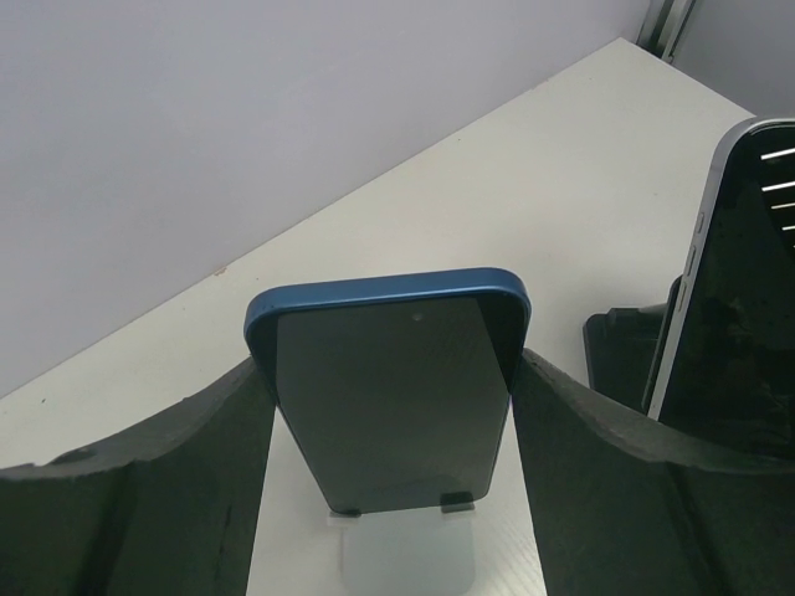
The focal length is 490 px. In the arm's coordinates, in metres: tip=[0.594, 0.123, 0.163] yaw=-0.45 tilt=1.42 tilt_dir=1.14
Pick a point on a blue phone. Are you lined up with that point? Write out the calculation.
Blue phone: pixel (391, 397)
Where the gripper would land, going straight down: (394, 361)
Error right in the image ≈ -0.001 m
Error up in the image ≈ -0.013 m
Image right, in the arm's axes = (cos(yaw), sin(yaw)) = (cos(-0.45), sin(-0.45)) = (0.900, -0.435)
Image up, in the arm's axes = (-sin(yaw), cos(yaw)) = (0.435, 0.900)
Move = error right * image right + error up * image up = -0.001 * (0.900, -0.435) + (-0.013) * (0.435, 0.900) = (-0.007, -0.011) m
Goal = tip + move = (0.594, 0.123) + (-0.007, -0.011) = (0.587, 0.112) m
Length of the move = sqrt((-0.007)^2 + (-0.011)^2) = 0.013 m
Lined up (within 0.02 m)? 0.013 < 0.02, so yes
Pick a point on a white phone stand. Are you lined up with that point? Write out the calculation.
White phone stand: pixel (404, 551)
Where the gripper would land, going straight down: (394, 361)
Error right in the image ≈ -0.013 m, after correcting for the viewing angle (in raw pixels, the point is right of the landing spot)
Error up in the image ≈ -0.044 m
Image right, in the arm's axes = (cos(yaw), sin(yaw)) = (cos(-0.45), sin(-0.45)) = (0.900, -0.435)
Image up, in the arm's axes = (-sin(yaw), cos(yaw)) = (0.435, 0.900)
Move = error right * image right + error up * image up = -0.013 * (0.900, -0.435) + (-0.044) * (0.435, 0.900) = (-0.031, -0.034) m
Goal = tip + move = (0.594, 0.123) + (-0.031, -0.034) = (0.563, 0.089) m
Length of the move = sqrt((-0.031)^2 + (-0.034)^2) = 0.046 m
Lined up (within 0.02 m)? 0.046 >= 0.02, so no
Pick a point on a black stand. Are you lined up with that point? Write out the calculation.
Black stand: pixel (621, 349)
Where the gripper would land, going straight down: (394, 361)
Error right in the image ≈ 0.117 m
Error up in the image ≈ 0.061 m
Image right, in the arm's axes = (cos(yaw), sin(yaw)) = (cos(-0.45), sin(-0.45)) = (0.900, -0.435)
Image up, in the arm's axes = (-sin(yaw), cos(yaw)) = (0.435, 0.900)
Move = error right * image right + error up * image up = 0.117 * (0.900, -0.435) + 0.061 * (0.435, 0.900) = (0.132, 0.004) m
Goal = tip + move = (0.594, 0.123) + (0.132, 0.004) = (0.726, 0.127) m
Length of the move = sqrt(0.132^2 + 0.004^2) = 0.132 m
Lined up (within 0.02 m)? 0.132 >= 0.02, so no
